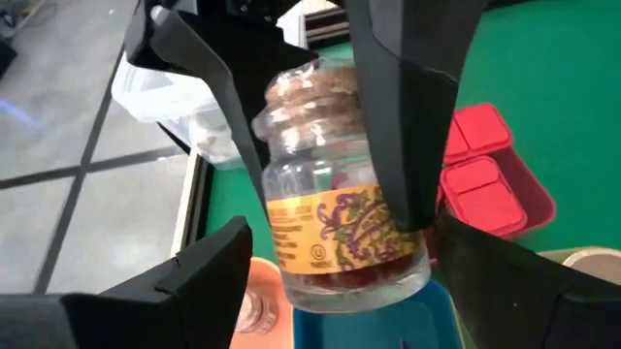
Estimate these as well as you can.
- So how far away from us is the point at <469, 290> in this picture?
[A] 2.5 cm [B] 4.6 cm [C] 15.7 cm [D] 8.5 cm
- [D]
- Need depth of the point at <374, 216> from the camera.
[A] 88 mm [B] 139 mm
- [A]
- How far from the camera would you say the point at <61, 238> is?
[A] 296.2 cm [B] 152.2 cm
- [B]
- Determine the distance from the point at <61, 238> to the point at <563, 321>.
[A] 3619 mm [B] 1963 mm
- [B]
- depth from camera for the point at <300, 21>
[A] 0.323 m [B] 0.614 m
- [A]
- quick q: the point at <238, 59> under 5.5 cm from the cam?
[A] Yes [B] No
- [B]
